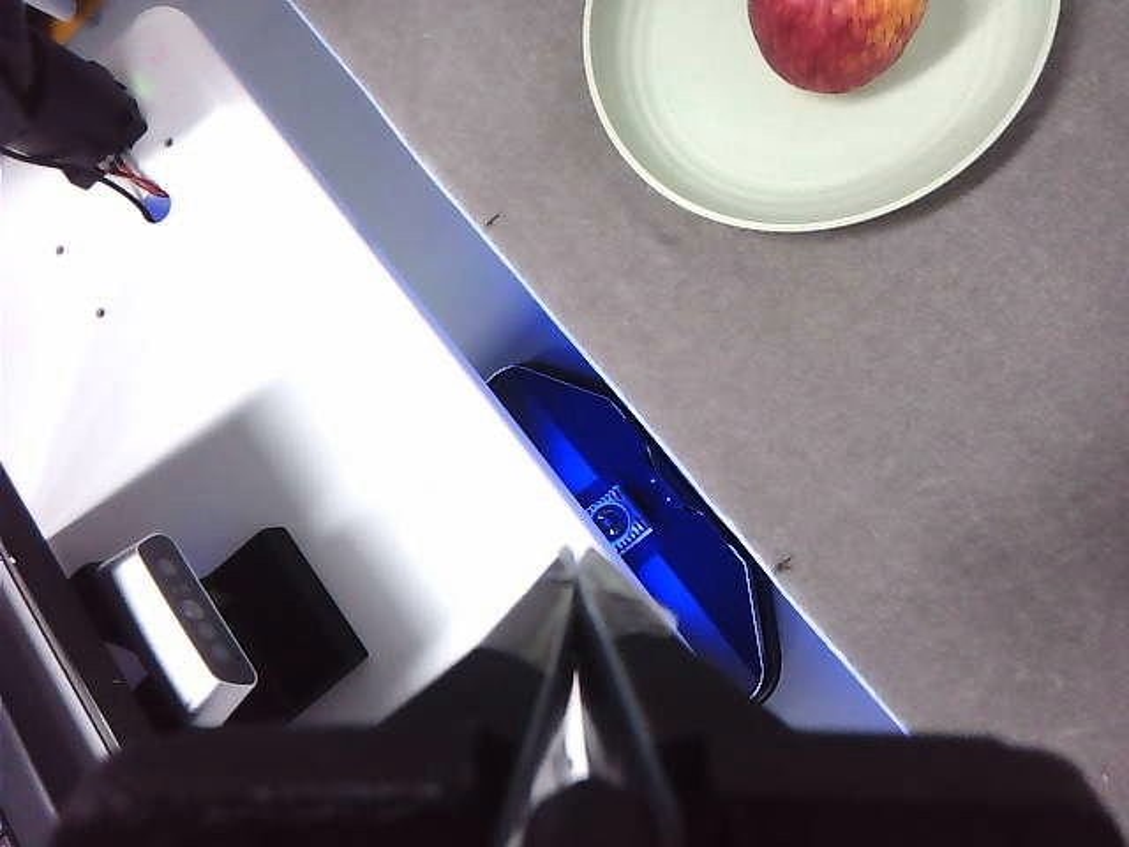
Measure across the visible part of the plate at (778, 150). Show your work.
Actual size: about 17.9 cm
Opposite edges: (600, 115), (1013, 115)
Size in pixels = 1013 - 600 = 413 px
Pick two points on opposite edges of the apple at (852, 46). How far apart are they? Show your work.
Actual size: about 5.9 cm
Opposite edges: (759, 46), (905, 46)
Size in pixels = 905 - 759 = 146 px
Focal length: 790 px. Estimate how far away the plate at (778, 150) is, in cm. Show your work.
Distance from the camera = focal length * actual size / size in pixels = 790 * 17.9 / 413 = 34.2 cm
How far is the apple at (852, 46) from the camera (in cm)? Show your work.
Distance from the camera = focal length * actual size / size in pixels = 790 * 5.9 / 146 = 31.9 cm
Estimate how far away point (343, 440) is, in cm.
40.4
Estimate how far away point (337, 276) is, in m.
0.41
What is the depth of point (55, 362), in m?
0.45
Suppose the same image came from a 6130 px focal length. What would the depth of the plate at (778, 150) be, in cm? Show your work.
Distance from the camera = focal length * actual size / size in pixels = 6130 * 17.9 / 413 = 265.7 cm
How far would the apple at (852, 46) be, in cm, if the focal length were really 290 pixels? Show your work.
Distance from the camera = focal length * actual size / size in pixels = 290 * 5.9 / 146 = 11.7 cm
